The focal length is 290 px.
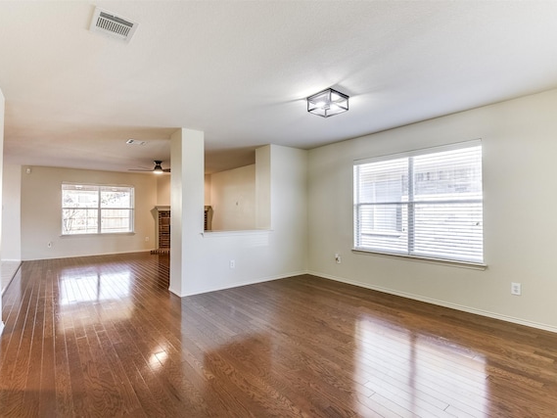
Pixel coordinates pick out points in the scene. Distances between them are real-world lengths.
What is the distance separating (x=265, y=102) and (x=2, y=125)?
8.84 ft

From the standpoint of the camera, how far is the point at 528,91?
2966 mm

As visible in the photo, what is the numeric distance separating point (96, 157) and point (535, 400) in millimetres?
7285

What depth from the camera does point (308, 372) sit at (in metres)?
2.17

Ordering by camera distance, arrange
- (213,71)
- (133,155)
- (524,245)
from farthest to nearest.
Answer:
(133,155)
(524,245)
(213,71)

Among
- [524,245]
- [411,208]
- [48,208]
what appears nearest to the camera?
[524,245]

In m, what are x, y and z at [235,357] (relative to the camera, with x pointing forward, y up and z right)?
(2.39, -1.24, -0.36)

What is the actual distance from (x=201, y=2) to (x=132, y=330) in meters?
2.96

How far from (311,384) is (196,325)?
1.53 meters

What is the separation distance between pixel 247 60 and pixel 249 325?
2566 mm

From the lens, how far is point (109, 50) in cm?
212

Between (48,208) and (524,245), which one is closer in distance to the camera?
(524,245)

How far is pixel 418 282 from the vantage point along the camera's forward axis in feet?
12.9

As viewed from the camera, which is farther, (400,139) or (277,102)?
(400,139)

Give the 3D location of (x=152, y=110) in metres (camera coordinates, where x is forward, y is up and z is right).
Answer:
(3.39, 1.17, -1.50)

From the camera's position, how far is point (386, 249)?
436 cm

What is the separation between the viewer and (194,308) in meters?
3.62

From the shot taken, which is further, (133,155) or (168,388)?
(133,155)

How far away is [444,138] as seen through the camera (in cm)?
370

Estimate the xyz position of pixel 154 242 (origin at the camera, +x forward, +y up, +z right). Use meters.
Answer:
(8.84, -1.03, -3.85)

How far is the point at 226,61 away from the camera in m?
2.31

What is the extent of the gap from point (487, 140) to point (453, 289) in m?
1.82

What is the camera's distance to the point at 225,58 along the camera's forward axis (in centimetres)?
226
